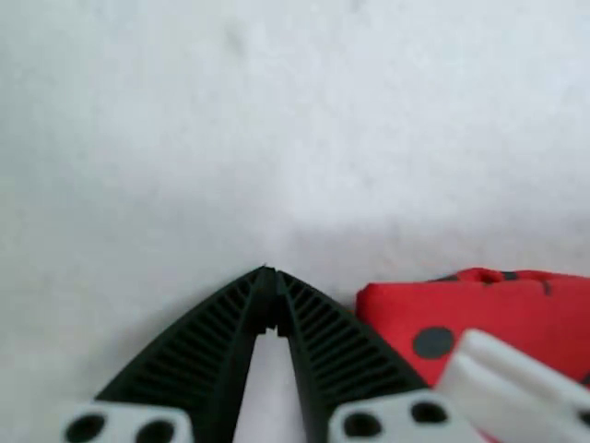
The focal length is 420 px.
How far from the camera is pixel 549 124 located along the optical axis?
0.150 metres

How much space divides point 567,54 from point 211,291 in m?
0.150

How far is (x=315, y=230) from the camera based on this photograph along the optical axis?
0.141 meters

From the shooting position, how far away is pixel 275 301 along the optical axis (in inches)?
4.98

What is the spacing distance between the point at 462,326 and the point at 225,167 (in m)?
0.093

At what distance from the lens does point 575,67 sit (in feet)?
0.489

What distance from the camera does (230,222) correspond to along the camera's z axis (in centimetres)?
13.6

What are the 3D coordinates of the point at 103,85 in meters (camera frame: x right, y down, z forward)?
(-0.059, -0.042, 0.129)

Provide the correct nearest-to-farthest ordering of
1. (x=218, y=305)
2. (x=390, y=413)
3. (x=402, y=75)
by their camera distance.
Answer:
1. (x=390, y=413)
2. (x=218, y=305)
3. (x=402, y=75)

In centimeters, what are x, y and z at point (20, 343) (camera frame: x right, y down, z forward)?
(-8.5, 3.8, 12.9)

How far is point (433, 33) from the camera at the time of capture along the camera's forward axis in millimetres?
142

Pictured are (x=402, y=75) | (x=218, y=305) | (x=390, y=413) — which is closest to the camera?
(x=390, y=413)

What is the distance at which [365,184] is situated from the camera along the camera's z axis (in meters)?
0.142

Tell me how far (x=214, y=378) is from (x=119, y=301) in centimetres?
5.9

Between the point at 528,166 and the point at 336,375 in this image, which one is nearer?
the point at 336,375

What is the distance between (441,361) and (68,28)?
0.515ft

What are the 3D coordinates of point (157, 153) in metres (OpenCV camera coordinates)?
(-0.044, -0.022, 0.132)

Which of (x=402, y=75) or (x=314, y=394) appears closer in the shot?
(x=314, y=394)

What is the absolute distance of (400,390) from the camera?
0.275 ft

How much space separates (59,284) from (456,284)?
12.7cm

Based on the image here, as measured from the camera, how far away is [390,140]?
143 mm

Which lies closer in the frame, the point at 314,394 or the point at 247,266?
the point at 314,394

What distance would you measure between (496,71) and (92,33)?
13.4cm
